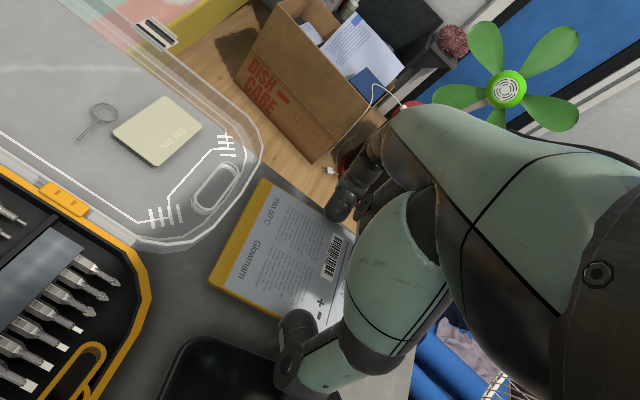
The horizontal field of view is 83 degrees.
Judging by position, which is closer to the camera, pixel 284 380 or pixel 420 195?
pixel 420 195

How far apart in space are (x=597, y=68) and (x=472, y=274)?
1422 mm

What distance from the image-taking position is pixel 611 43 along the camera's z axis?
42.67 inches

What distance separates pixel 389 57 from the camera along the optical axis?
1.03m

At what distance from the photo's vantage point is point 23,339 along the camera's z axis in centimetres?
10.9

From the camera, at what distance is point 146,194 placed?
0.16m

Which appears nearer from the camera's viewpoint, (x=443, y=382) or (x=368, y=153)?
(x=368, y=153)

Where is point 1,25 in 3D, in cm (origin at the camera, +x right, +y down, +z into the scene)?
(-13.5, -7.4, 15.4)

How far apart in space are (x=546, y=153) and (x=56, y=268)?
0.459 ft

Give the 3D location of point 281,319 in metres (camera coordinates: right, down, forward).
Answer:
(-0.016, 0.051, 0.153)

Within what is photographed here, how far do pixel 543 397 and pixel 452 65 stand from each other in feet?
4.09

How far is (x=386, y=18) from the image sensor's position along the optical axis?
1251 mm

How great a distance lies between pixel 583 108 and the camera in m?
1.22

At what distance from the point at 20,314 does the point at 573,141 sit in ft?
5.32

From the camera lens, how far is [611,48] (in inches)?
43.00

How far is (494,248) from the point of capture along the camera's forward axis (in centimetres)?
6.3

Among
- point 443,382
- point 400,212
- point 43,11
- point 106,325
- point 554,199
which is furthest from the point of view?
point 443,382

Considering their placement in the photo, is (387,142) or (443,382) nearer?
(387,142)

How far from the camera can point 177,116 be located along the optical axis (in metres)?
0.18

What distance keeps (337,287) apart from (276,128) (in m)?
0.98

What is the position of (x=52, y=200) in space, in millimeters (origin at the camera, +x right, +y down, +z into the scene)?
(-92, 0, 124)

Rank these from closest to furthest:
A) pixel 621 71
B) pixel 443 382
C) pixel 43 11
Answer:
pixel 43 11 → pixel 443 382 → pixel 621 71

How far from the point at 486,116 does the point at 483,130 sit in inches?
56.29
